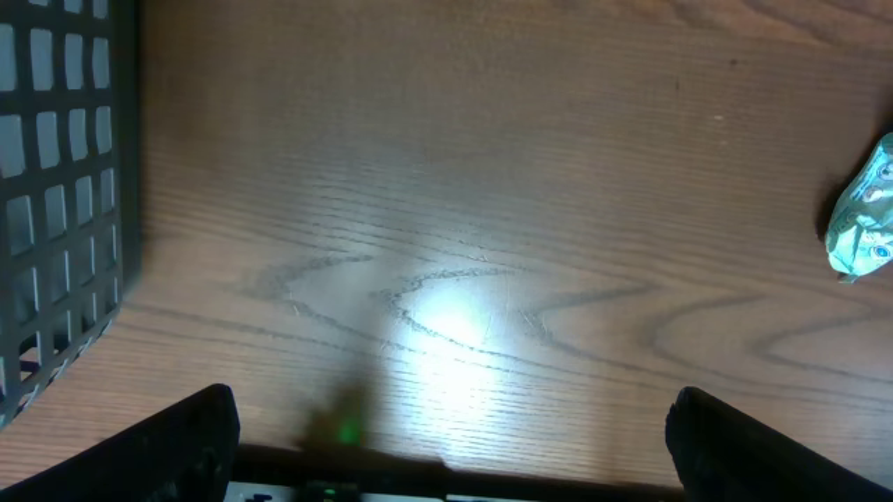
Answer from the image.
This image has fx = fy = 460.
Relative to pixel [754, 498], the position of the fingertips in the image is higher.
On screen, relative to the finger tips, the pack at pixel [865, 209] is higher.
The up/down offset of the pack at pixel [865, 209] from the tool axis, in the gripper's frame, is 0.038 m down.
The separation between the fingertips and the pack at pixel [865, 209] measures 0.364 m.
